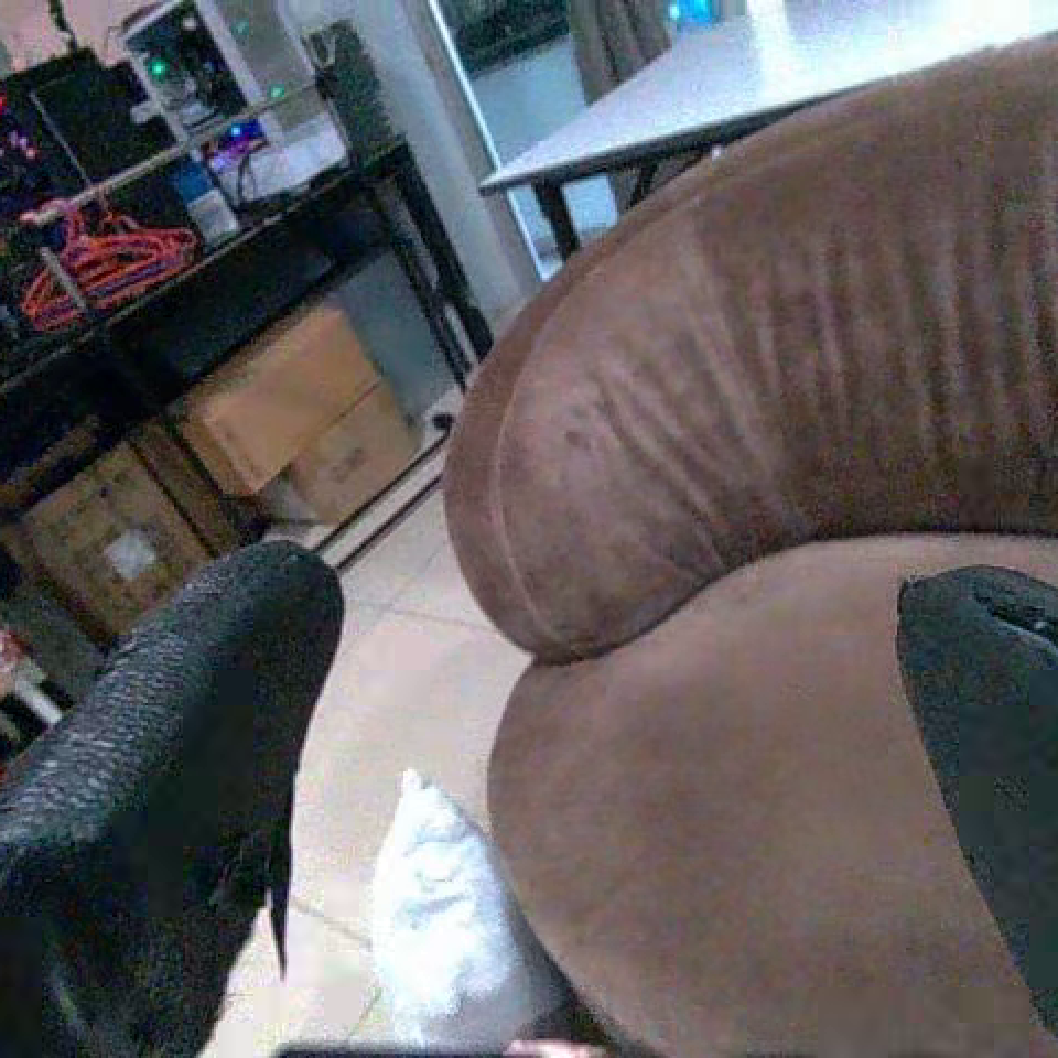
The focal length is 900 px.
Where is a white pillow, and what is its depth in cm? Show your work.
Pixel: (470, 979)
Endpoints: (373, 954), (506, 886)
Span in the image = sqrt((506 - 373)**2 + (954 - 886)**2) = 149 px
Physical span ~ 12.1 cm
Depth = focal length * physical span / span in the image = 900 * 12.1 / 149 = 73.1 cm
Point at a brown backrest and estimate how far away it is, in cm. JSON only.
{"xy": [940, 303], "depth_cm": 74.6}
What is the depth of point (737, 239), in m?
0.824
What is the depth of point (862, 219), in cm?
76.9
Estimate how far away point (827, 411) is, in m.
0.823
